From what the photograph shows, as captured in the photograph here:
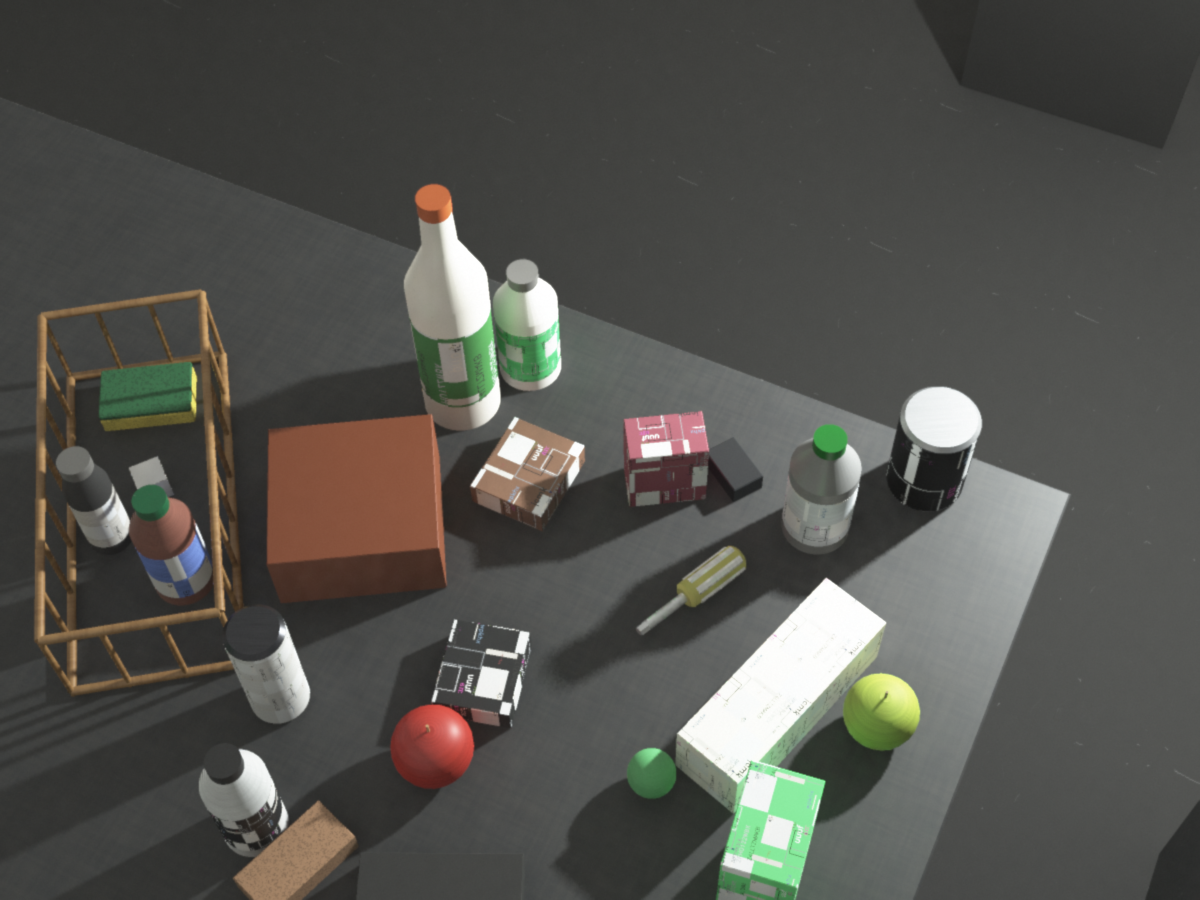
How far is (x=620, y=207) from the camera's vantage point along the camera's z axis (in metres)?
2.76

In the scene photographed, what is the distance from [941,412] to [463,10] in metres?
1.75

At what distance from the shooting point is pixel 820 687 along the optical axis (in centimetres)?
143.9

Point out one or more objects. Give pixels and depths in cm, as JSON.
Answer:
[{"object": "bottle", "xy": [242, 799], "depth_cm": 134.9}]

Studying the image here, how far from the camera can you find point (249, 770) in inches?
53.21

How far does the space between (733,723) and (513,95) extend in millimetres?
1722

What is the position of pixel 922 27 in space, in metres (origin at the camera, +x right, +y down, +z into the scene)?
(0.570, -0.747, 2.976)

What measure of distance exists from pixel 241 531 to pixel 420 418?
206 millimetres

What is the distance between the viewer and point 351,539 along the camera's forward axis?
152.0 cm

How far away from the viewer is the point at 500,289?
1.62 m

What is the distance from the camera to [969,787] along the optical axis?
2.20 m

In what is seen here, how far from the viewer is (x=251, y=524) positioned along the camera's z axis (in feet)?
5.30

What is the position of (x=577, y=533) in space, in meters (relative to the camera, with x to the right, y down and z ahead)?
(-0.021, 0.080, 1.606)

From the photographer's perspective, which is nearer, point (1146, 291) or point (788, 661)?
point (788, 661)

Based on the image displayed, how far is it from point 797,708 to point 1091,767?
0.94 metres

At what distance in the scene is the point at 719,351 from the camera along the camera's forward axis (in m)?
2.59

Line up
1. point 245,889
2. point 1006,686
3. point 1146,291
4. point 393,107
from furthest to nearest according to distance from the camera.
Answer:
point 393,107 > point 1146,291 > point 1006,686 > point 245,889

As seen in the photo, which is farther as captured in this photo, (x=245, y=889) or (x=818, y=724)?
(x=818, y=724)
